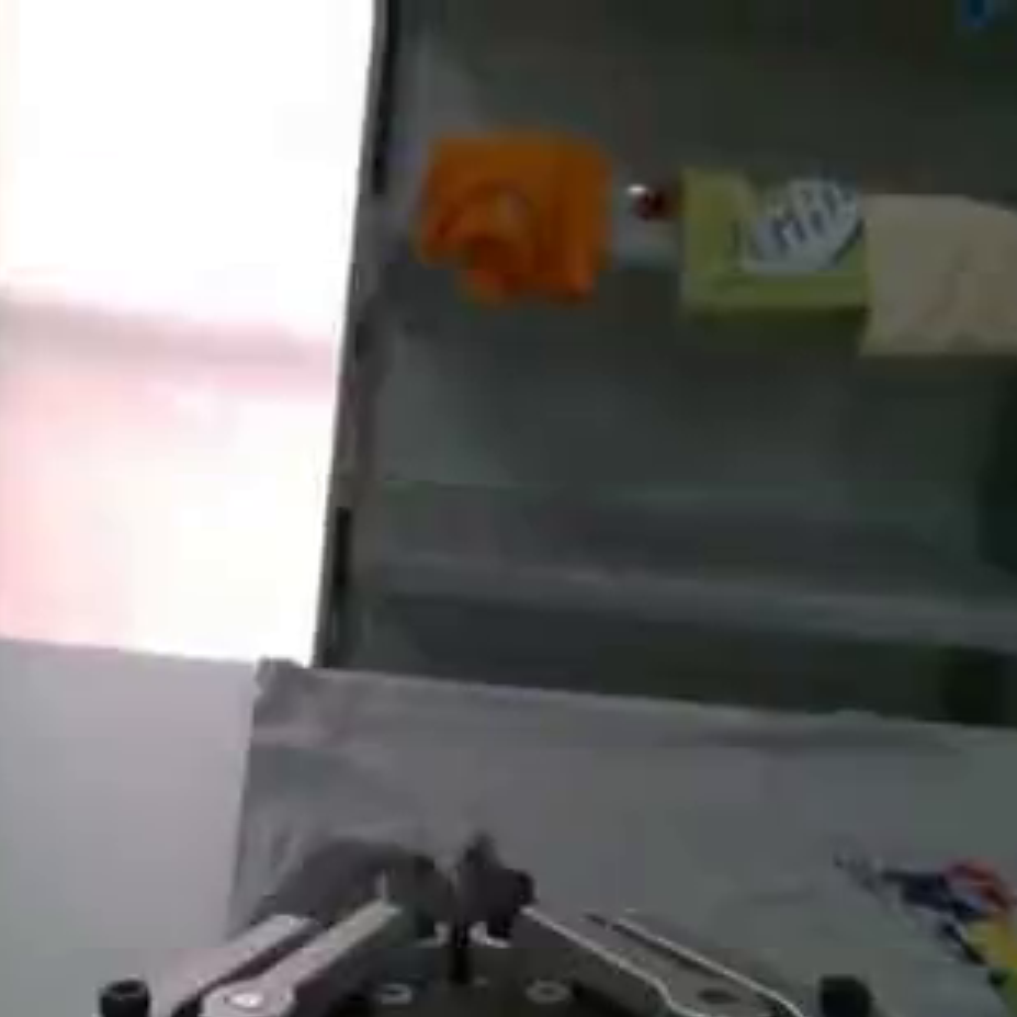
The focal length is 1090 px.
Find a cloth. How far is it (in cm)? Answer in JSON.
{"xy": [518, 195], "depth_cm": 105.0}
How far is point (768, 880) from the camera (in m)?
0.438
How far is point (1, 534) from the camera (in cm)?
175.1
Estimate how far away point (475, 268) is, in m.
1.079
